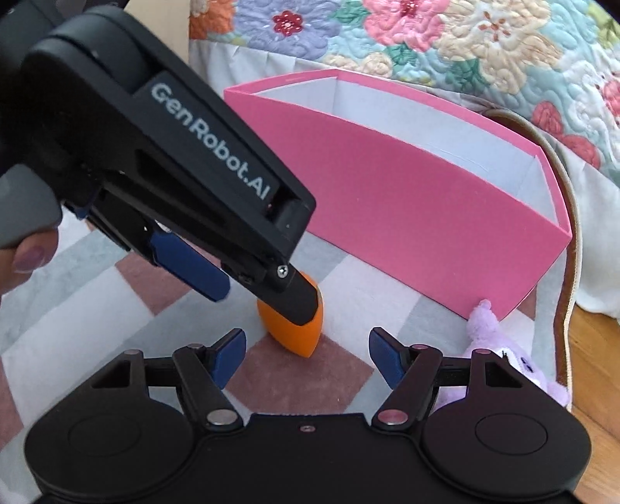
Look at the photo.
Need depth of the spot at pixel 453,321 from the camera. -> 0.205 metres
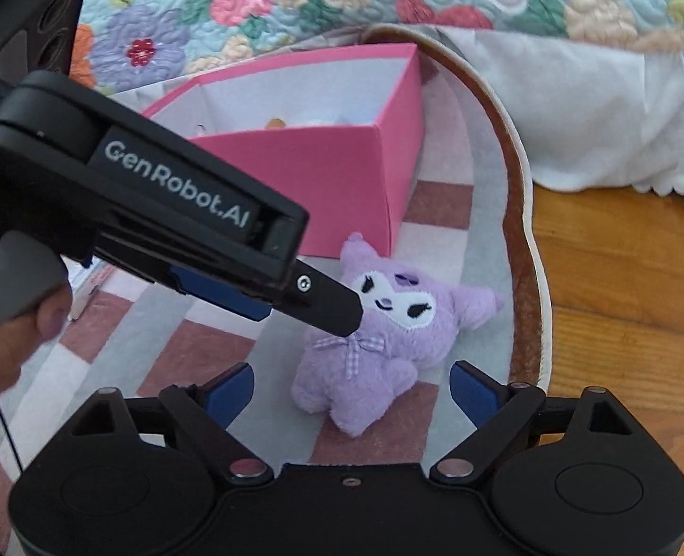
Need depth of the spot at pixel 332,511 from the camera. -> 0.047 metres
